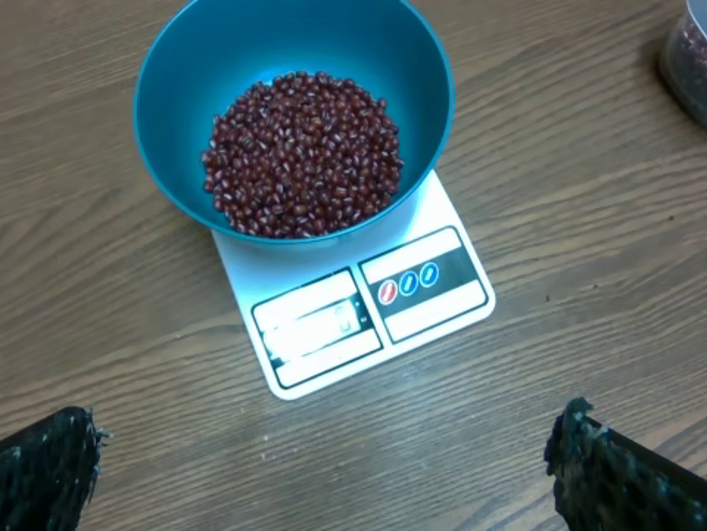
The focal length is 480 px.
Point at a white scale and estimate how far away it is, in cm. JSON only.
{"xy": [352, 301], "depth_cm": 30.1}
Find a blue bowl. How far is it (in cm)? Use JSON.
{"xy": [231, 43], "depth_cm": 29.6}
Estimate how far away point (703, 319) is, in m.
0.308
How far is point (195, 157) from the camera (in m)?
0.297
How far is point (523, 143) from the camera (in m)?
0.349
